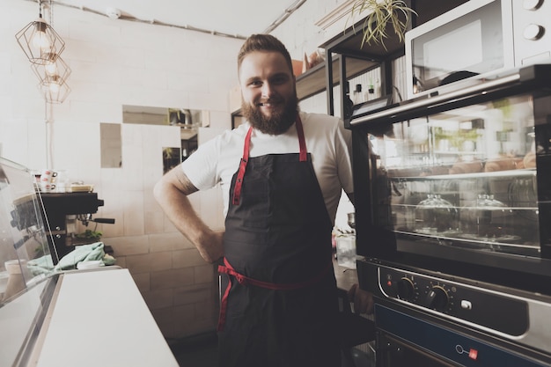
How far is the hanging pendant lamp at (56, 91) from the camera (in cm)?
307.2
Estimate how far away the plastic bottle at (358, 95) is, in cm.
211.4
